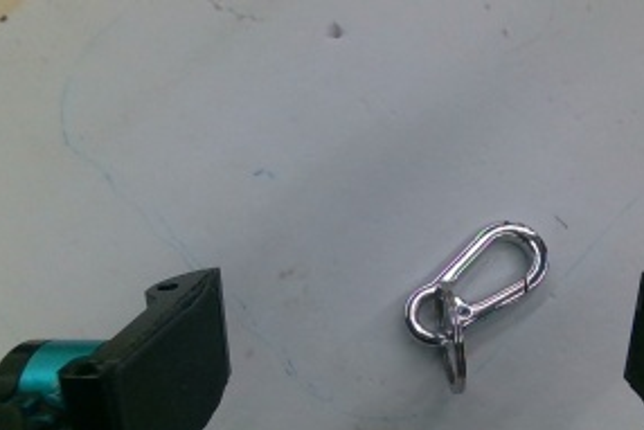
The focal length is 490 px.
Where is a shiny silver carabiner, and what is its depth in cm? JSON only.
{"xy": [460, 311], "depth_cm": 14.8}
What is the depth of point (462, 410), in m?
0.141
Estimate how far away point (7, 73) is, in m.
0.174
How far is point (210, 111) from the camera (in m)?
0.167
